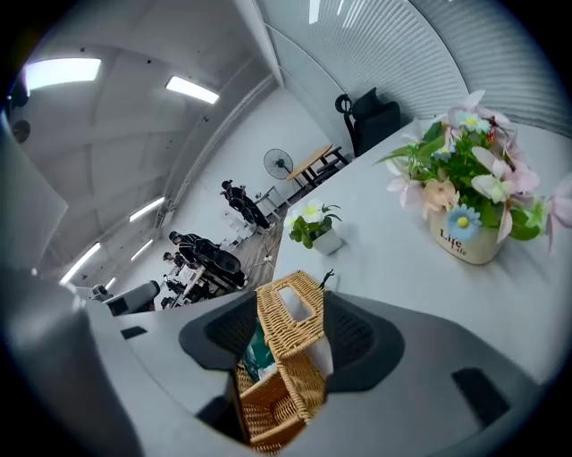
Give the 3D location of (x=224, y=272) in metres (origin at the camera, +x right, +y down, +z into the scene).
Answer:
(-1.121, 0.832, 2.181)

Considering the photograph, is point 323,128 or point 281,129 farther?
point 281,129

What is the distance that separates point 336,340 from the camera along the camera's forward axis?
7.0 centimetres

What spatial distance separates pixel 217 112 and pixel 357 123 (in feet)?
11.799

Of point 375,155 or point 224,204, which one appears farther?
point 224,204

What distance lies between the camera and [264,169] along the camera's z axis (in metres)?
3.639

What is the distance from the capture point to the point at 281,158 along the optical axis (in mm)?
3067

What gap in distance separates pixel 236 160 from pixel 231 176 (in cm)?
51.7

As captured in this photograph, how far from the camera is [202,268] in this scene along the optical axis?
2.047 m

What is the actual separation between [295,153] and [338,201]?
3383mm

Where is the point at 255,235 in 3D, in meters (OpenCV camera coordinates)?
(-1.048, 0.305, 4.169)

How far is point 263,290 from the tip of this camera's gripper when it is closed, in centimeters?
20.0

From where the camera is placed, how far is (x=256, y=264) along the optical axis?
256.0 cm

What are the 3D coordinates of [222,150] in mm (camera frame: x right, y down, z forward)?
(-1951, -2210, 3447)

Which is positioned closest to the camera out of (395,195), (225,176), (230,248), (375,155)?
(395,195)

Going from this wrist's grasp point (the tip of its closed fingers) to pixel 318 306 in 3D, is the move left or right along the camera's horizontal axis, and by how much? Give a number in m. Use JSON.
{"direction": "right", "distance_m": 0.055}

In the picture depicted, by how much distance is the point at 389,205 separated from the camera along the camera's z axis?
0.975ft

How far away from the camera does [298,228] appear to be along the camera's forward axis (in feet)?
0.922

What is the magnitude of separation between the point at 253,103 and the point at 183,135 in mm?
2147

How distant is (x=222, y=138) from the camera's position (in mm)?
3292

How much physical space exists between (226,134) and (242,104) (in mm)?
1064

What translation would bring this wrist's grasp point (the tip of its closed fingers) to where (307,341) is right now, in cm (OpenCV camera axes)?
(3.2, 9.6, 3.5)

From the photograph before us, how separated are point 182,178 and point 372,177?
16.481 feet

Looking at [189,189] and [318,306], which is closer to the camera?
[318,306]

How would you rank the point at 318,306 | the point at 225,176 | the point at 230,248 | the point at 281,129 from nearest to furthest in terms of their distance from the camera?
the point at 318,306 < the point at 281,129 < the point at 225,176 < the point at 230,248

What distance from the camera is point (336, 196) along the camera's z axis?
54.1cm

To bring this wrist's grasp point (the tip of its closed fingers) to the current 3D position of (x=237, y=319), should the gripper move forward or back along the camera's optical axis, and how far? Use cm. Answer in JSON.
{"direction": "back", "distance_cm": 3.9}
